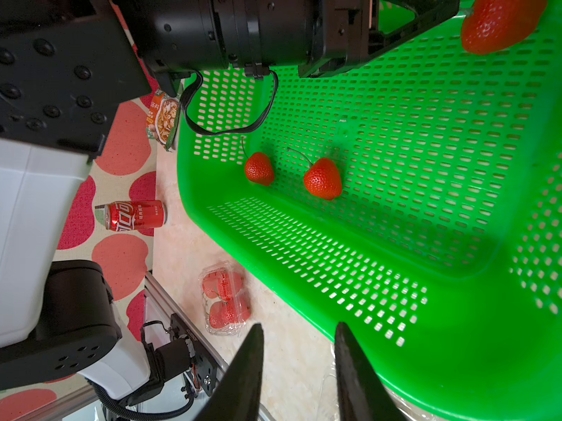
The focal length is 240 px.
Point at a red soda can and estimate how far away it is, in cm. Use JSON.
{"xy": [129, 215], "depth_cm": 53.6}
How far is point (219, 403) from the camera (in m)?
0.061
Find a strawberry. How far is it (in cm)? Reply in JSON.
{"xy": [502, 22], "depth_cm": 15.1}
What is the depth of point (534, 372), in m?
0.111
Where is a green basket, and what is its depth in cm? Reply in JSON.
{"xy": [466, 255], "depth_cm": 18.9}
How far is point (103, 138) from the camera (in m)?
0.118
